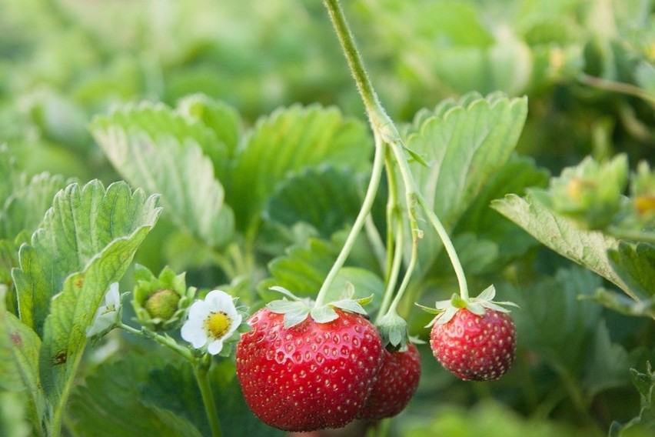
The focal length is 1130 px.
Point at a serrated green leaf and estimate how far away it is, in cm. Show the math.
Location: (77, 270)
Opposite edges: (43, 387), (112, 184)
Span in pixels = sqrt((112 - 43)^2 + (387 - 184)^2) = 214 px
True span ≈ 5.8 cm
Distance = focal length * true span / span in pixels = 1130 * 5.8 / 214 = 30.6 cm
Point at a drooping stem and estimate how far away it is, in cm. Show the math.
Location: (358, 220)
Opposite edges: (317, 306), (384, 145)
Span in pixels = sqrt((384 - 317)^2 + (306 - 145)^2) = 174 px
True span ≈ 4.9 cm
Distance = focal length * true span / span in pixels = 1130 * 4.9 / 174 = 31.8 cm
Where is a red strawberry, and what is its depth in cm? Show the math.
Location: (307, 369)
Opposite edges: (237, 375), (381, 361)
Span in pixels = sqrt((381 - 237)^2 + (375 - 361)^2) = 145 px
True span ≈ 4.0 cm
Distance = focal length * true span / span in pixels = 1130 * 4.0 / 145 = 31.2 cm
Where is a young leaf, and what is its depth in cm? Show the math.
Location: (463, 156)
Opposite edges: (422, 264), (496, 96)
Span in pixels = sqrt((496 - 422)^2 + (264 - 96)^2) = 184 px
True span ≈ 5.6 cm
Distance = focal length * true span / span in pixels = 1130 * 5.6 / 184 = 34.4 cm
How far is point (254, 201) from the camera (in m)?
0.405
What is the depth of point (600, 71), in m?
0.451
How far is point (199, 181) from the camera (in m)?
0.378
